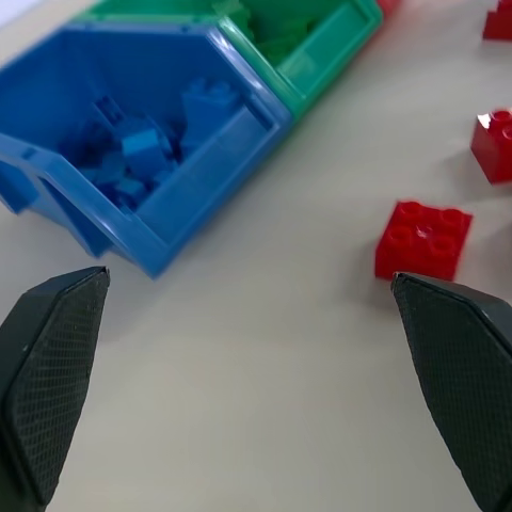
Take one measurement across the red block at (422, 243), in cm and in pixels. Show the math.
Actual span ≈ 3.1 cm
Endpoints: (382, 237), (461, 250)
Span in pixels = sqrt((461 - 382)^2 + (250 - 237)^2) = 80 px
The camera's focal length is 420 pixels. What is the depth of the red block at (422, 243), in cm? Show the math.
Distance from the camera = focal length * actual span / span in pixels = 420 * 3.1 / 80 = 16.3 cm
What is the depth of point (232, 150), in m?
0.214
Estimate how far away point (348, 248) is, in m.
0.196
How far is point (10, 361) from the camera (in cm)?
6.2
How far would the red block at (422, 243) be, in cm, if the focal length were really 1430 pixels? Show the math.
Distance from the camera = focal length * actual span / span in pixels = 1430 * 3.1 / 80 = 55.4 cm
